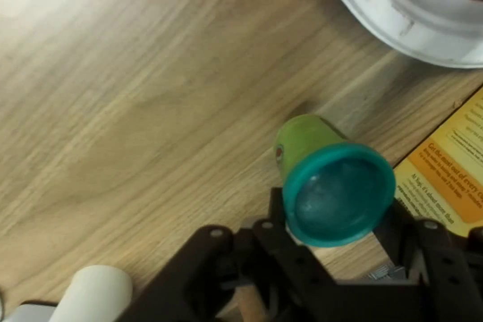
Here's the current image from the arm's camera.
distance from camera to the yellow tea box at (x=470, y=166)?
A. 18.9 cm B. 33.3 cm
A.
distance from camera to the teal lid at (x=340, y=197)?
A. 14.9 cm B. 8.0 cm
A.
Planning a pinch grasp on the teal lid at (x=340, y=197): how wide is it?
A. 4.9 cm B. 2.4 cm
A.
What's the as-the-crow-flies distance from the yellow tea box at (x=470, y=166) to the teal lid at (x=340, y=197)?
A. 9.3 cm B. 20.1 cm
A.
